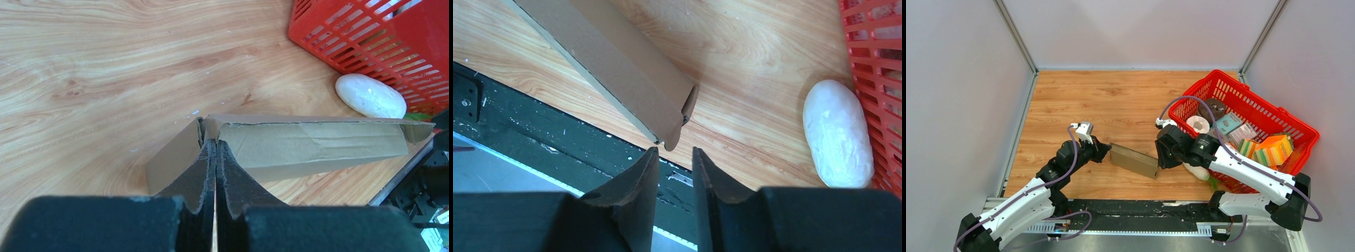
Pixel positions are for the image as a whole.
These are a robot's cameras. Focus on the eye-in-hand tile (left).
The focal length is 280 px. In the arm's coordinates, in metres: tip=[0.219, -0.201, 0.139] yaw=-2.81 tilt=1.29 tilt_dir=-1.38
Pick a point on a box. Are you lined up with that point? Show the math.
Box: pixel (313, 143)
Spot straight below the gripper: (154, 177)
Gap right in the picture ≈ 0.080 m
Gap up in the picture ≈ 0.012 m
Picture right, in the arm's axes = (cos(yaw), sin(yaw)) = (cos(-2.81), sin(-2.81)) = (-0.946, -0.326)
Picture up, in the arm's axes = (-sin(yaw), cos(yaw)) = (0.326, -0.946)
Move = gap right · picture right + gap up · picture up = 0.080 · (-0.946, -0.326) + 0.012 · (0.326, -0.946) = (-0.072, -0.037) m
Goal = tip + move = (0.219, -0.201) + (-0.072, -0.037) = (0.147, -0.238) m
Length of the move = √((-0.072)² + (-0.037)²) = 0.081 m
Lined up (within 0.02 m)? 0.081 ≥ 0.02, so no
